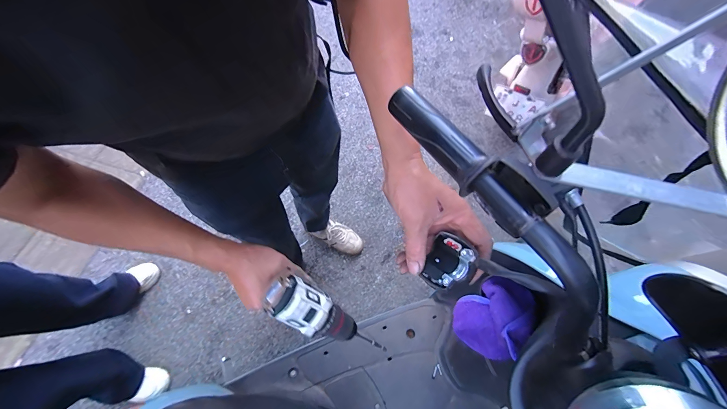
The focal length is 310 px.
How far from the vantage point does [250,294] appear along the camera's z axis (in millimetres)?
431

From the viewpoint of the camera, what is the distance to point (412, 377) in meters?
0.823

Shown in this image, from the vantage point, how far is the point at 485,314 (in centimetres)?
47.6

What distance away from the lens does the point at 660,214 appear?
1.200ft

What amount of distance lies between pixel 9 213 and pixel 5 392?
2.612 ft

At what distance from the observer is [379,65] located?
0.331m

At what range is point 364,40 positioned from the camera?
0.332 m

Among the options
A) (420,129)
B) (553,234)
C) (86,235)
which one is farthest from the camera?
(86,235)

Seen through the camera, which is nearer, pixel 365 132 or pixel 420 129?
pixel 420 129

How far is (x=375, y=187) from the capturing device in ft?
4.627

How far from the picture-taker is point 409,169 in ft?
1.074

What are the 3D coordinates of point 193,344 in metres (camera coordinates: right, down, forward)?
(-0.634, 0.522, 1.149)

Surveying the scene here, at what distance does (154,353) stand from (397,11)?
4.434 ft

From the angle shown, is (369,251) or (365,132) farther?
(365,132)

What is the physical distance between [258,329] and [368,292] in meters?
0.436

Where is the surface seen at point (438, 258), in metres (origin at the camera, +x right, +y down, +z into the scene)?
(0.085, 0.061, 0.350)

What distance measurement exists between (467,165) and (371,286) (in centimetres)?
104.5

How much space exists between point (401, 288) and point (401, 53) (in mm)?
1028

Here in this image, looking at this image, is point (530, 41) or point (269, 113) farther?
point (530, 41)

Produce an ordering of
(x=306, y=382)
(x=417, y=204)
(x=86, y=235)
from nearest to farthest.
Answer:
(x=417, y=204) < (x=86, y=235) < (x=306, y=382)

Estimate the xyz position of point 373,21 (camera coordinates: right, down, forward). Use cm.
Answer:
(1.1, -19.5, 32.8)

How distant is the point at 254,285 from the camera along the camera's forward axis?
0.428 metres

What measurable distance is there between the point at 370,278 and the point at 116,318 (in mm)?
989
